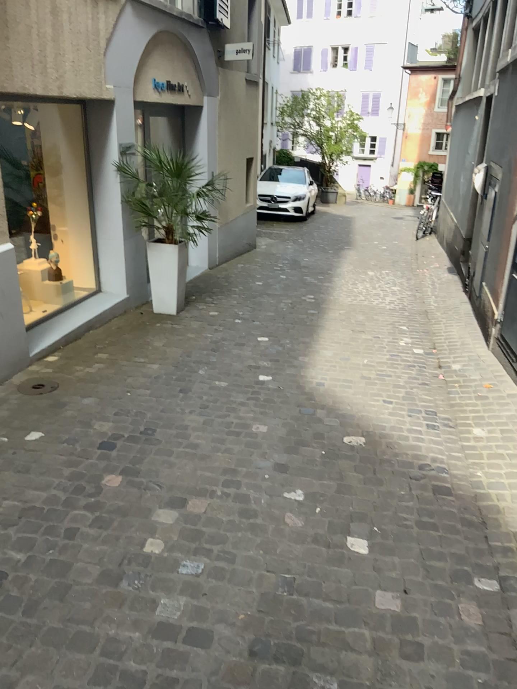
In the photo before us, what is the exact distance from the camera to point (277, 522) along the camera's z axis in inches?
102

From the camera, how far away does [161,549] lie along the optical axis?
2367 mm

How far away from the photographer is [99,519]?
2.53 m

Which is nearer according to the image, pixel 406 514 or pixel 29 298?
pixel 406 514

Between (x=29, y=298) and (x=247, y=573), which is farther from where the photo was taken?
(x=29, y=298)

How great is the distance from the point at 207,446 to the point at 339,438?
0.78m

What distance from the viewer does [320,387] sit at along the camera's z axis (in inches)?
162

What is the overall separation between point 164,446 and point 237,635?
135cm

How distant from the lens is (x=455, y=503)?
2793 mm

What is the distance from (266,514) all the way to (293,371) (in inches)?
72.9

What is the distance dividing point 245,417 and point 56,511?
52.8 inches

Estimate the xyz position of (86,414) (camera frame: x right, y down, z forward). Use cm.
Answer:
(-104, 47, 351)

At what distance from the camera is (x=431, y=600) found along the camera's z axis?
2.18 metres

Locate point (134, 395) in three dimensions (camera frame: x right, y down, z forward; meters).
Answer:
(-0.81, 0.39, 3.81)

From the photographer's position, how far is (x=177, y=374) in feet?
13.8

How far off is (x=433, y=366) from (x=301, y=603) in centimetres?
289

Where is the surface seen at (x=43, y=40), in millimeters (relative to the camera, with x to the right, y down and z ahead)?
(-1440, -1993, 3867)

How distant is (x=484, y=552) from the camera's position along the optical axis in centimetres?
246

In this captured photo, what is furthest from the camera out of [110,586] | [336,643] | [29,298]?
[29,298]

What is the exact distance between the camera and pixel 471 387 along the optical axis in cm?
421

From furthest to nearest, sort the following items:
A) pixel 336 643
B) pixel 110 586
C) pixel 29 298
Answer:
pixel 29 298
pixel 110 586
pixel 336 643

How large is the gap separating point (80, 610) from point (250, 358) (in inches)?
110

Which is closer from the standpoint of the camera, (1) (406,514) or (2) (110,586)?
(2) (110,586)
